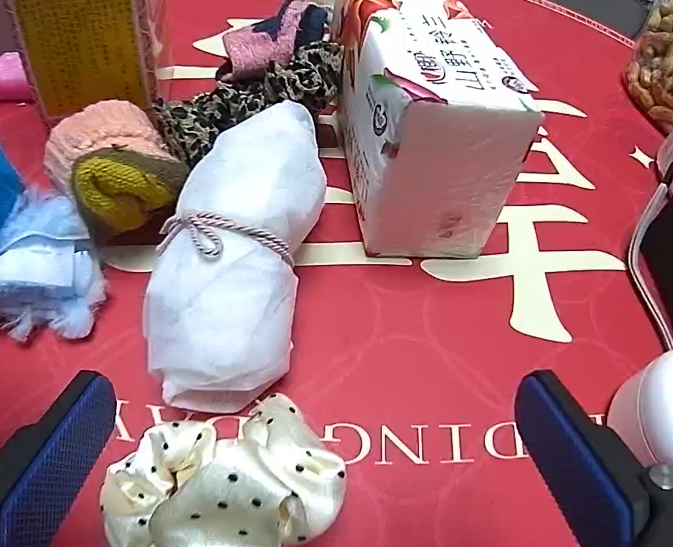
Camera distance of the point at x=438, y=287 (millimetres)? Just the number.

224

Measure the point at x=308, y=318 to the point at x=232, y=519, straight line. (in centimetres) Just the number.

11

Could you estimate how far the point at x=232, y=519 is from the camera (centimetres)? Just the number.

11

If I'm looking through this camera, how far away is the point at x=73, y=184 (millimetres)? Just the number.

168

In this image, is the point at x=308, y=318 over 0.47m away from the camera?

nope

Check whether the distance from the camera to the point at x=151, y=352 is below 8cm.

nope

